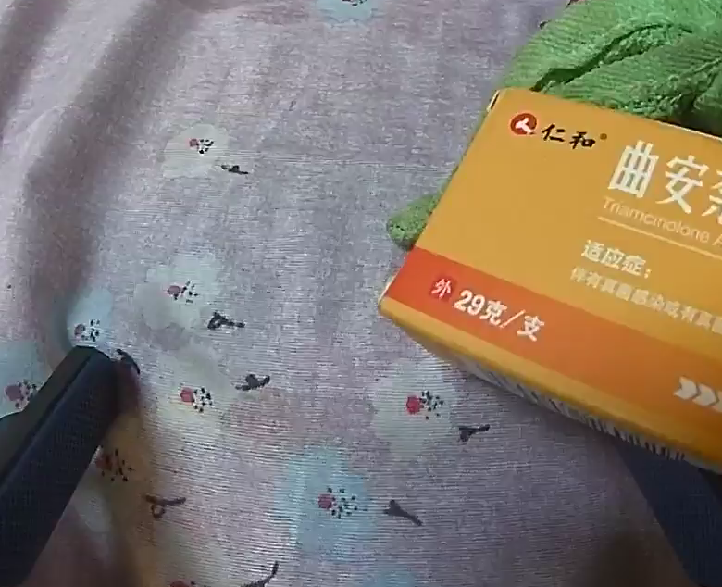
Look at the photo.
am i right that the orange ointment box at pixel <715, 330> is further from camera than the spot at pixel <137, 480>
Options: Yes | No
No

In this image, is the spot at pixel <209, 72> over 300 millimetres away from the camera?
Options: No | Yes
No

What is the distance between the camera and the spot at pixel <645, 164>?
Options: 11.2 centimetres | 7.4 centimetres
7.4 centimetres

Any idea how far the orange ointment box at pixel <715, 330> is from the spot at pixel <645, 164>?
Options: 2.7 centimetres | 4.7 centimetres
2.7 centimetres

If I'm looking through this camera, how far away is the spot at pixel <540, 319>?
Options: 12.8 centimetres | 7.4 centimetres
7.4 centimetres

